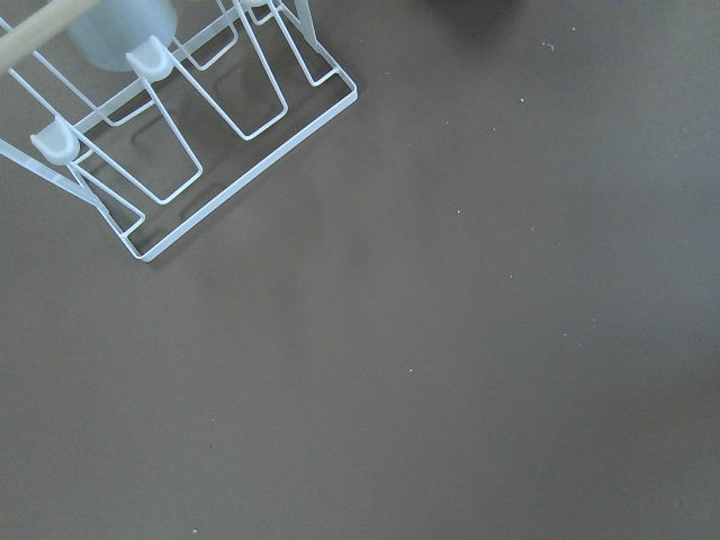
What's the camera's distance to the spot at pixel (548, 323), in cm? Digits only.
40.6

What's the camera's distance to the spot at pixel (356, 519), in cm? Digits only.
38.9

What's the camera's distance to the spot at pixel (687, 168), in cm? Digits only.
42.1

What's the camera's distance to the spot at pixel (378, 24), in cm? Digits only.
45.4

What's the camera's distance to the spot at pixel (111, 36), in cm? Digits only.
34.1

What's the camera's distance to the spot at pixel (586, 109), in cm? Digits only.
43.3

